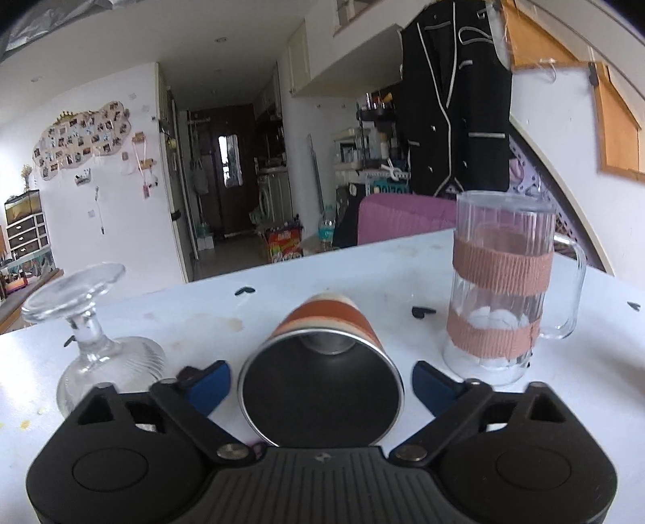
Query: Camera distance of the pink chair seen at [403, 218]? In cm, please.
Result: 87.0 centimetres
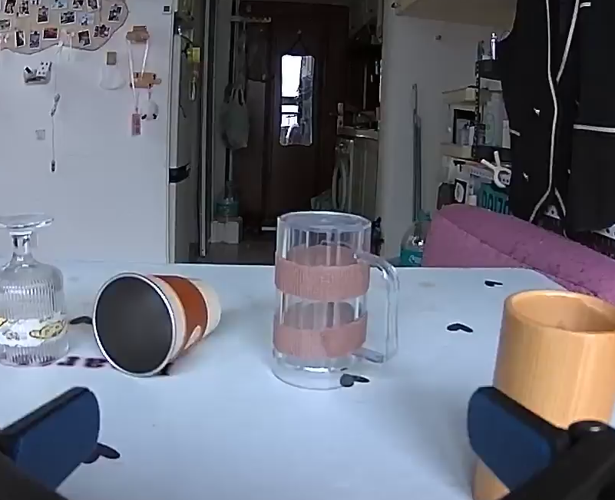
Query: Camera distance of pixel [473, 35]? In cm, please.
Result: 244.2 centimetres
